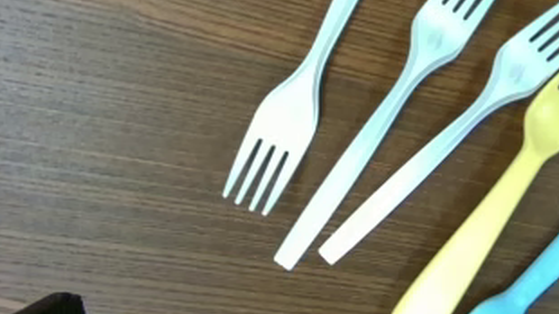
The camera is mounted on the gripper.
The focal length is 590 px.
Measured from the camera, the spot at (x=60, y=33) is 26.1 cm away.
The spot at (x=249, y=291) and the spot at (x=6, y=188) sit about 10.7 cm from each other.
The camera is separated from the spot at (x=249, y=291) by 25.6 cm.
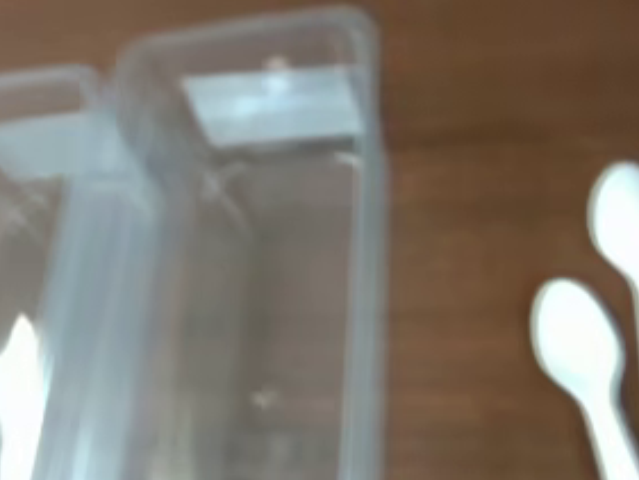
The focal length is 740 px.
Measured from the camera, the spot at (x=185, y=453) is 36.8 cm away.
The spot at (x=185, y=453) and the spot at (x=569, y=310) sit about 19.9 cm from each other.
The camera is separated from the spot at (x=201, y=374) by 38.5 cm.
